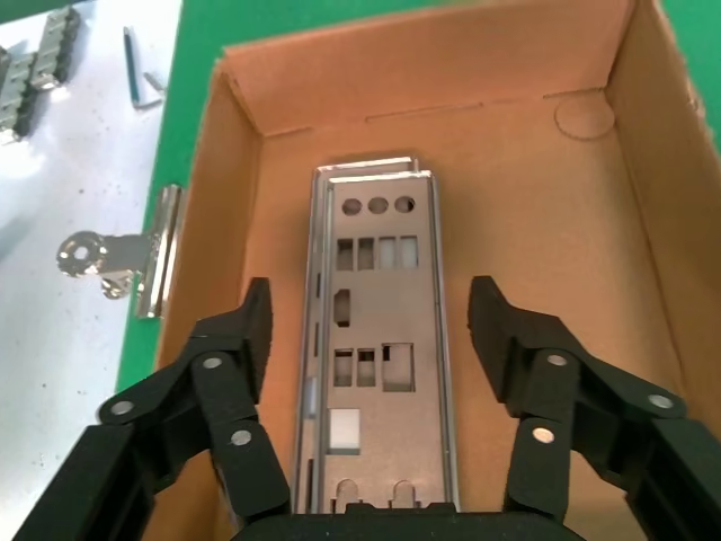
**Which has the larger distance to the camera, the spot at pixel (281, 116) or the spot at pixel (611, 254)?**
the spot at pixel (281, 116)

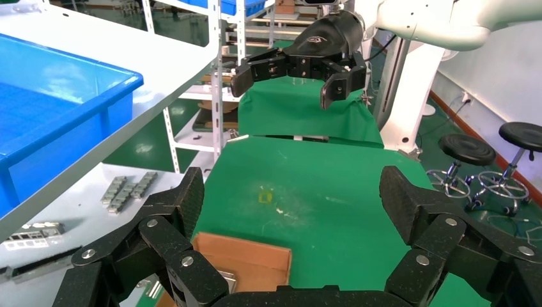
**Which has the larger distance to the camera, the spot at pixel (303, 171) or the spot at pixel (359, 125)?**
the spot at pixel (359, 125)

